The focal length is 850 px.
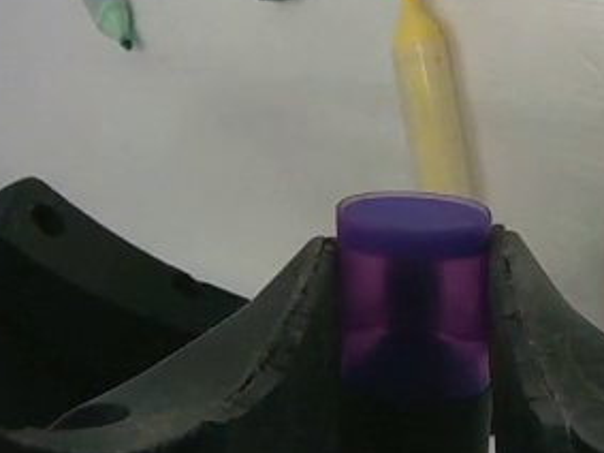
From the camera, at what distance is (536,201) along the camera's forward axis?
29.7 centimetres

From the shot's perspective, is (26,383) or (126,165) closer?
(26,383)

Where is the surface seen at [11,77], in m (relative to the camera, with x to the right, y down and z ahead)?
(-0.194, -0.101, 0.601)

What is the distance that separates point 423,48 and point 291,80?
9.1cm

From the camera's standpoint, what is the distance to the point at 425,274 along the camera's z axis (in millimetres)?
135

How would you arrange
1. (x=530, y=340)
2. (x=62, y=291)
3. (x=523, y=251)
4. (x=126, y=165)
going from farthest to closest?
1. (x=126, y=165)
2. (x=62, y=291)
3. (x=523, y=251)
4. (x=530, y=340)

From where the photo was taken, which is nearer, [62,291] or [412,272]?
[412,272]

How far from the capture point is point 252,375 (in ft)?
0.294

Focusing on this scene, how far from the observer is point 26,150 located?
596 mm

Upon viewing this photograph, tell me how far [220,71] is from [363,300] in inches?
12.04

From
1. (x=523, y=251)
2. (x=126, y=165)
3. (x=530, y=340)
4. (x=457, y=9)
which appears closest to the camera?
(x=530, y=340)

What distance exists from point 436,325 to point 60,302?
0.260 feet

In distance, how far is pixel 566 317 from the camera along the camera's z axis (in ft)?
0.326

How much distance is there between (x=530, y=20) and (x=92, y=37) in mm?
306

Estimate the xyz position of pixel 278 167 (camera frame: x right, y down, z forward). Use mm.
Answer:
(-10, -28, 403)

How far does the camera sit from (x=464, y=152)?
31.6 centimetres

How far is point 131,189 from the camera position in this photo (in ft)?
1.649

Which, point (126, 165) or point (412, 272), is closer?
point (412, 272)

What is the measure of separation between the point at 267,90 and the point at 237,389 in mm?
327

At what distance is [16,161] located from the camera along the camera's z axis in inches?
23.96

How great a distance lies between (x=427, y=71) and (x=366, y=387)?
194 millimetres

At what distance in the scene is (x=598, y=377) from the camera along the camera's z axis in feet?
0.268

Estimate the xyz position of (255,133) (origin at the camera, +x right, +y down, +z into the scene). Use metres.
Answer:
(-0.022, -0.045, 0.413)
